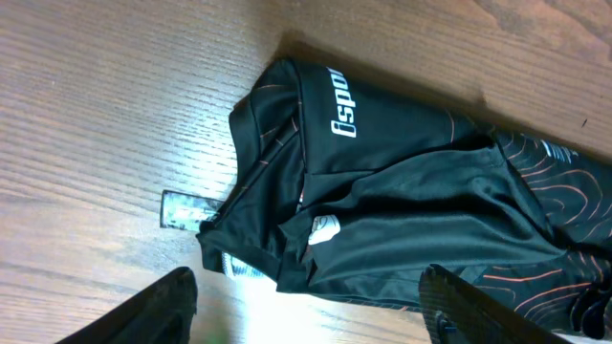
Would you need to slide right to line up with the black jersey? yes
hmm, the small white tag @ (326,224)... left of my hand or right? Aligning the TCP with the small white tag @ (326,224) requires a shift to the right.
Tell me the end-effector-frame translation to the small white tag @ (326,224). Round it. The hand-frame displacement from the fingertips to the small white tag @ (326,224) is 1 centimetre to the right, 5 centimetres down and 10 centimetres forward.
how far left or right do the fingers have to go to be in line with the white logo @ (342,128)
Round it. The TCP must translate sideways to align with the white logo @ (342,128), by 2 centimetres to the right.
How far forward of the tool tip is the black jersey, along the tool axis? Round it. In the pointing direction, the distance still to close between the jaws and the black jersey is 11 centimetres.
